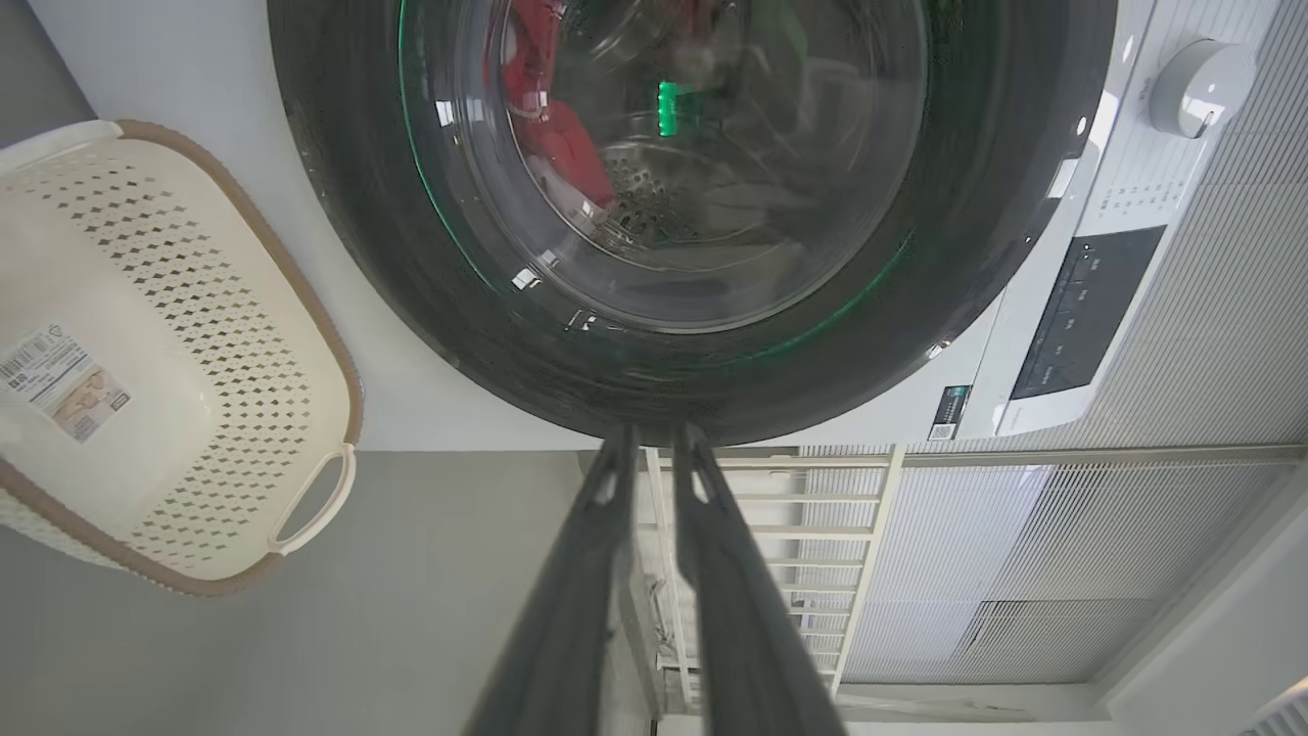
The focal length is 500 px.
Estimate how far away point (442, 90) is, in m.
0.318
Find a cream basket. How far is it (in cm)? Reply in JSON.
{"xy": [179, 381], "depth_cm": 41.2}
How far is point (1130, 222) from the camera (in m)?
0.350
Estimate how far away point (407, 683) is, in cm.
71.3
